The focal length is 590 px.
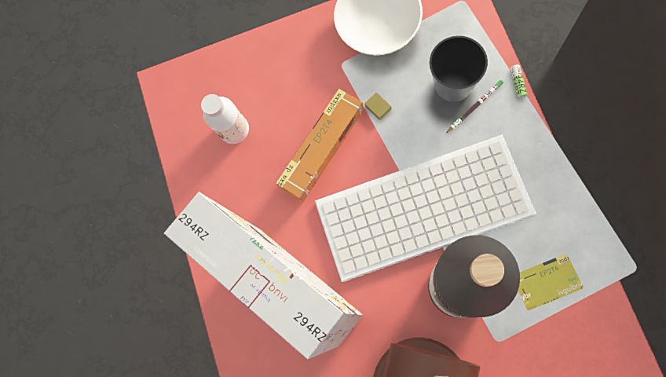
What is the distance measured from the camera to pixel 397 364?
24.92 inches

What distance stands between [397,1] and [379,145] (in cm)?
24.1

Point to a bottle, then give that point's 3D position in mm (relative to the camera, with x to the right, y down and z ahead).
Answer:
[474,278], at (134, 85, 553)

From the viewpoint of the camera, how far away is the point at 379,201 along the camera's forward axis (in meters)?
0.878

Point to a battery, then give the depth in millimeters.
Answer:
(518, 81), 896 millimeters

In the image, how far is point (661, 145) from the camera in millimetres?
1261

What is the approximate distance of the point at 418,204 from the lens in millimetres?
870

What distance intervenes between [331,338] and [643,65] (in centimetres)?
95.9

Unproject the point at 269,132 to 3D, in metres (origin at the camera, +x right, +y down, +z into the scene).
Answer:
(-0.102, -0.090, 0.942)

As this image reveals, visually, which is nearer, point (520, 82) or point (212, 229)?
point (212, 229)

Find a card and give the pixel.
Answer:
(548,282)

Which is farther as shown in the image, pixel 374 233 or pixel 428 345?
pixel 374 233

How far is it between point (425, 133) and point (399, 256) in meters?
0.198

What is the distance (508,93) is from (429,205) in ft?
0.714

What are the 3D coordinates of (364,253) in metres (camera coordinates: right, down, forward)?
(0.046, 0.096, 0.867)

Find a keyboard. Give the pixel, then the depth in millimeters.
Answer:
(424,208), 868 millimeters

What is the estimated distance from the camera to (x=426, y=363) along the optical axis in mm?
613

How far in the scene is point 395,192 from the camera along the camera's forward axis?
0.878 meters

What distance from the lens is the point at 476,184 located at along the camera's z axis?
0.869m

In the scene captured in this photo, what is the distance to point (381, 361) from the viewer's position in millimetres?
812
